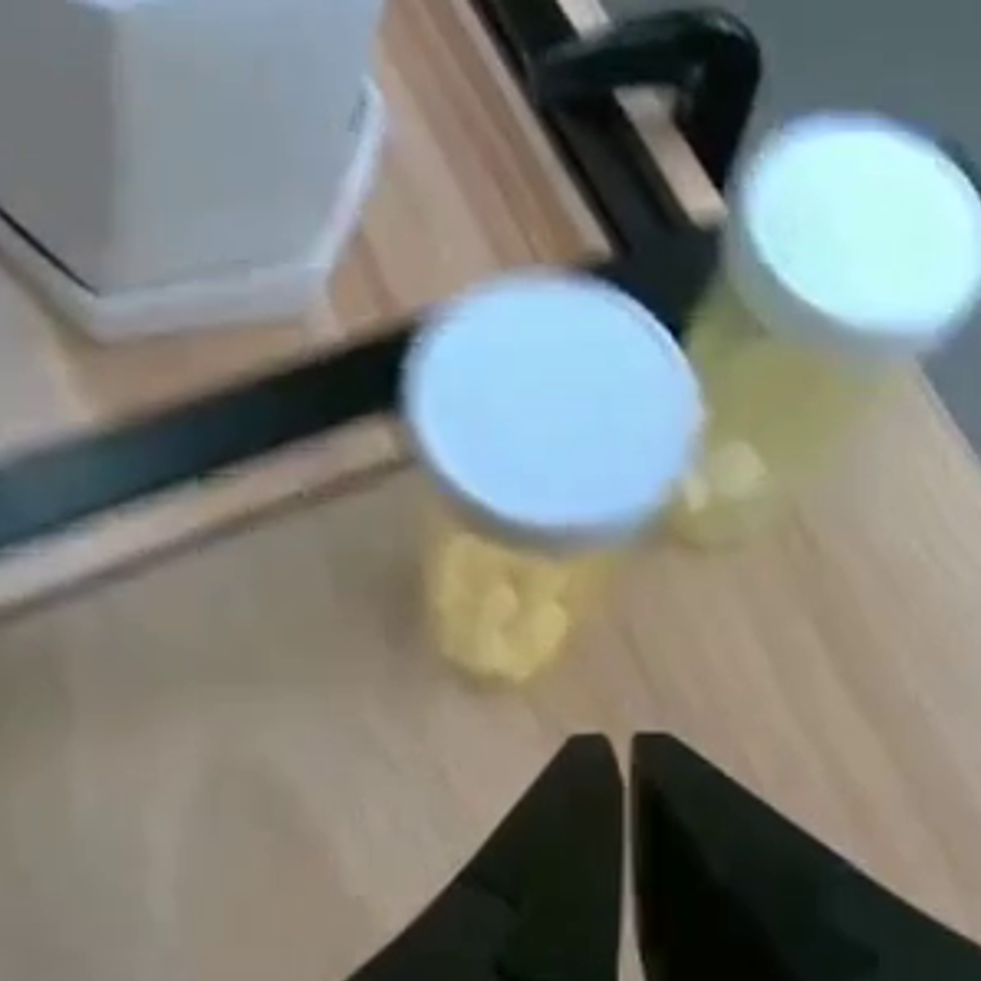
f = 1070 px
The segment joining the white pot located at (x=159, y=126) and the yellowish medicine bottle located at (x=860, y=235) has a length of 0.186 metres.
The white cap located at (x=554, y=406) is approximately 0.027 metres in width.
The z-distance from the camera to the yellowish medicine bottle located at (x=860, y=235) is 0.107 metres.
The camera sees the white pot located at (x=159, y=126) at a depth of 0.236 metres.
